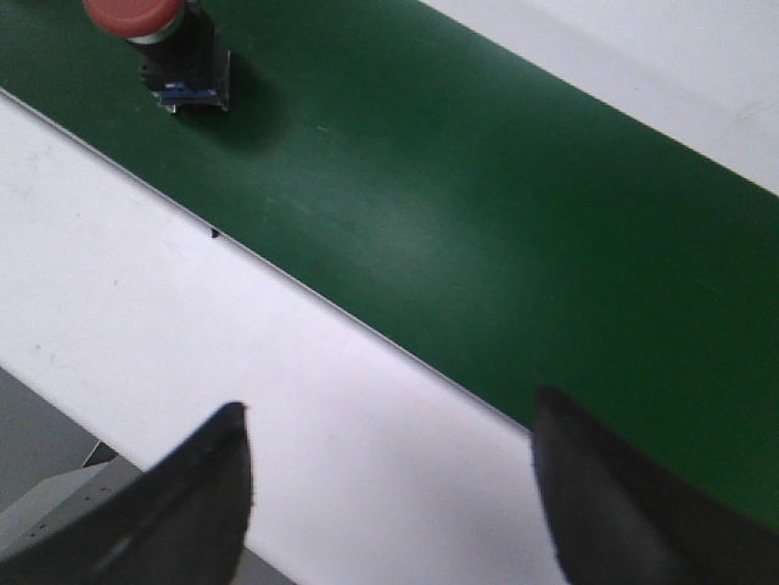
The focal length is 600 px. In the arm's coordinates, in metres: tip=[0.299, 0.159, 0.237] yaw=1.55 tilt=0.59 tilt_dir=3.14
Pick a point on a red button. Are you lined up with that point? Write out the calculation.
Red button: at (128, 18)
Spot straight below the gripper: (403, 426)
Offset right in the picture ≈ -0.099 m
Offset up in the picture ≈ 0.152 m
Picture right, in the arm's axes = (cos(yaw), sin(yaw)) = (cos(1.55), sin(1.55)) = (0.021, 1.000)
Picture up, in the arm's axes = (-sin(yaw), cos(yaw)) = (-1.000, 0.021)
Move = offset right · picture right + offset up · picture up = -0.099 · (0.021, 1.000) + 0.152 · (-1.000, 0.021) = (-0.154, -0.096) m
Goal = tip + move = (0.299, 0.159) + (-0.154, -0.096) = (0.145, 0.063) m
Length of the move = √((-0.154)² + (-0.096)²) = 0.181 m
Lined up (within 0.02 m)? 0.181 ≥ 0.02, so no
